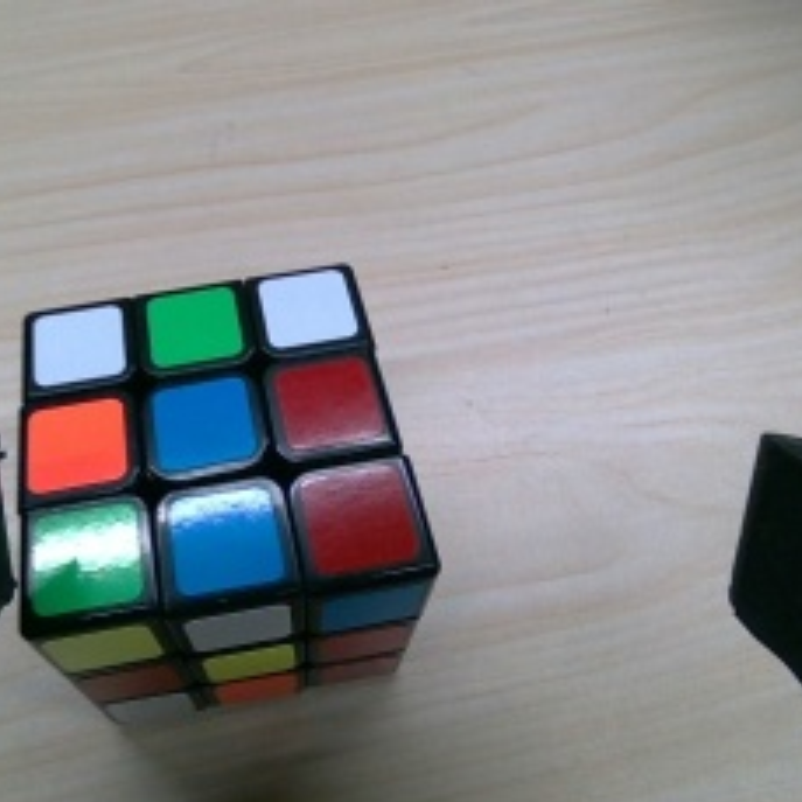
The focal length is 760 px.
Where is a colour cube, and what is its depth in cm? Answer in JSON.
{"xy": [232, 569], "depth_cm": 10.2}
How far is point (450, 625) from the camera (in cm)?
15.3
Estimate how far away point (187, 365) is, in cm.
11.9
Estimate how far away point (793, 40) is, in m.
0.251
